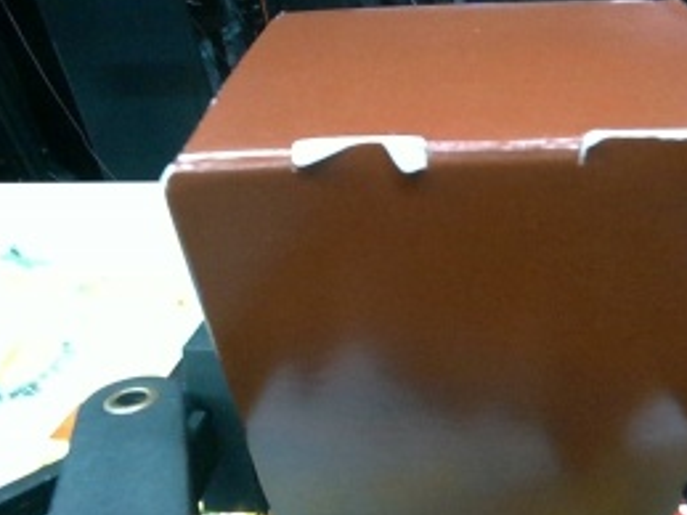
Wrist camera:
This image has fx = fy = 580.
Between the brown box at pixel (497, 335) and point (22, 383), which is at greater depth?
(1) the brown box at pixel (497, 335)
(2) point (22, 383)
(2)
Which of point (189, 14) or point (125, 370) is the shorter distance from the camera?
(1) point (189, 14)
(2) point (125, 370)
(2)
Tell me if point (102, 503) is beyond 130 mm from the camera.
(1) No
(2) Yes
(1)
How far from the brown box at pixel (497, 335) is point (3, 420)?
(1) 911 mm
(2) 436 mm
(3) 100 mm
(4) 208 mm
(4)
Is point (470, 407) in front of point (3, 420), as seen from the camera?
(1) No
(2) Yes
(2)
Distance of point (59, 410) from camera < 100 mm?
(1) Yes
(2) No
(2)
